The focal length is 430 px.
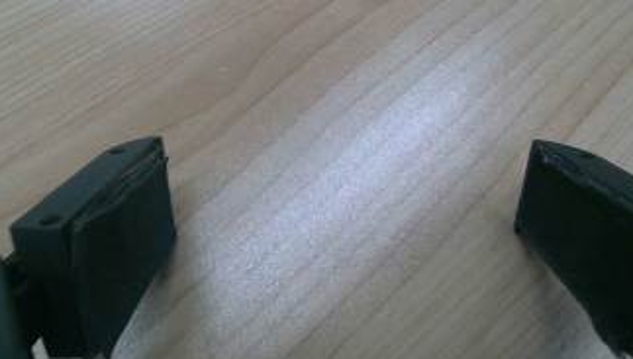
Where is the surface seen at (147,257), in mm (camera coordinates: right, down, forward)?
(-32, 15, 80)

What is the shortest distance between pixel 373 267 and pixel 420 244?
0.50 inches

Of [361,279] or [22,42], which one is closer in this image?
[361,279]

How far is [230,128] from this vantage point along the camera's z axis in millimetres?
112

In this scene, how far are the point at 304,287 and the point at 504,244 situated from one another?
0.159ft

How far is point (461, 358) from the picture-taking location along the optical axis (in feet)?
0.299

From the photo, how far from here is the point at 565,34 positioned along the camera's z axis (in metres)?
0.127

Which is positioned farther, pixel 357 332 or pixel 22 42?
pixel 22 42

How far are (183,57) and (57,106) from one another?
36mm

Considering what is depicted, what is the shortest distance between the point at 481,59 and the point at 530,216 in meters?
0.052

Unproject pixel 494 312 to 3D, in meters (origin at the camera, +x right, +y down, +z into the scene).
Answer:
(0.040, 0.030, 0.095)

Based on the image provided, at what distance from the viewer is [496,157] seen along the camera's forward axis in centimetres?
11.0

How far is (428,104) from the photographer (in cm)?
11.6

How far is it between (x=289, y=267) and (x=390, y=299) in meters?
0.024

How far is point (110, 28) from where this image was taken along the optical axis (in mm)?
125

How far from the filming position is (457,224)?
0.338 feet

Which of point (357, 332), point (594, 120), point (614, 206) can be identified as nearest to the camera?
point (614, 206)

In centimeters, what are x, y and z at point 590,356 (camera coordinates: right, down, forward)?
(5.9, 3.8, 9.2)

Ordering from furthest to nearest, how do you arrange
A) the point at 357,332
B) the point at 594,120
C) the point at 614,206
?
the point at 594,120
the point at 357,332
the point at 614,206

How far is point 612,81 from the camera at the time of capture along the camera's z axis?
120 millimetres

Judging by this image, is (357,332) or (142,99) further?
(142,99)

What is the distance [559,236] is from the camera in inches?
3.16

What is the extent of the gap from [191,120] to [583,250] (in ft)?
0.306
